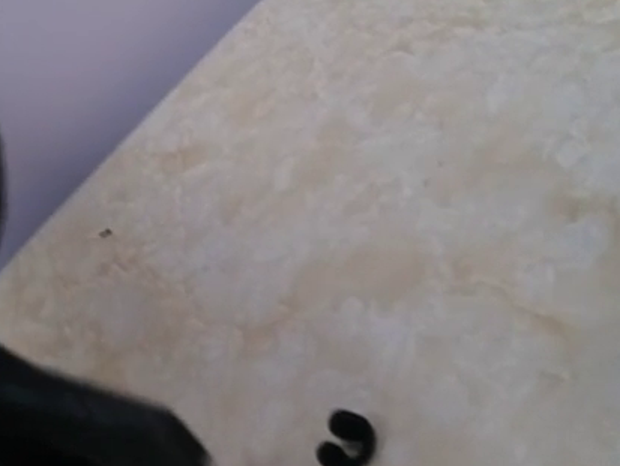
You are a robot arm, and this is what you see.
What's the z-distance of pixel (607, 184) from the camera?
33.4 centimeters

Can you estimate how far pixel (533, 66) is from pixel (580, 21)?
3.8 centimeters

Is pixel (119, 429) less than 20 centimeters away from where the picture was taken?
yes

